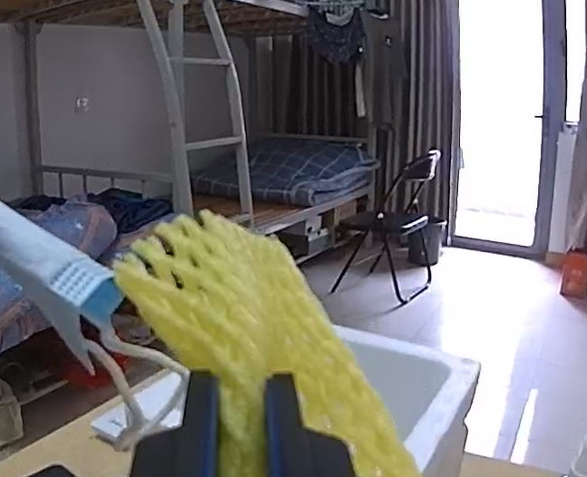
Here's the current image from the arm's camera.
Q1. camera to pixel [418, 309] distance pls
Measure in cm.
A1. Approximately 267.6 cm.

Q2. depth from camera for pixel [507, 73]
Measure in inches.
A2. It's roughly 130.7 in from the lens.

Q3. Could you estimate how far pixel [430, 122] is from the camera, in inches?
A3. Approximately 137.0 in.

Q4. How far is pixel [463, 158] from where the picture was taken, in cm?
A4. Pixel [463, 158] sits about 358.7 cm away.

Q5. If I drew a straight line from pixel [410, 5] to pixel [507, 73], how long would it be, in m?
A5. I'd say 0.763 m.

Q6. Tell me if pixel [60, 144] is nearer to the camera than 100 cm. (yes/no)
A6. no

